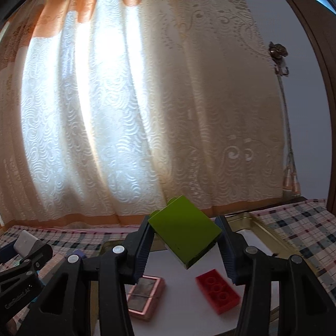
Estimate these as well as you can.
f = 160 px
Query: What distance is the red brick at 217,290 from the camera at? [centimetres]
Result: 14.6 centimetres
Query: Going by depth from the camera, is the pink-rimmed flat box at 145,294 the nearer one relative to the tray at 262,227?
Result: yes
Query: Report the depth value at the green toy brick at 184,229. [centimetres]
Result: 9.2 centimetres
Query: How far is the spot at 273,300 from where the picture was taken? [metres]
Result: 0.113 metres
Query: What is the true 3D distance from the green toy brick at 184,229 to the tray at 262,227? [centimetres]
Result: 21.7 centimetres
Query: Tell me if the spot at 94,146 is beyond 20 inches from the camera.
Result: no
